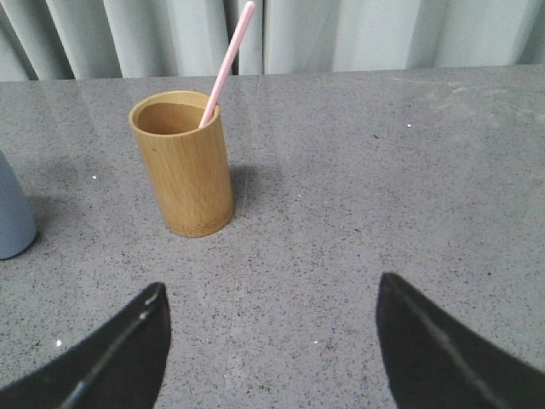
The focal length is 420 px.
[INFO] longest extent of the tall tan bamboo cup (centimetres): 15
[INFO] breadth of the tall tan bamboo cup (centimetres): 8
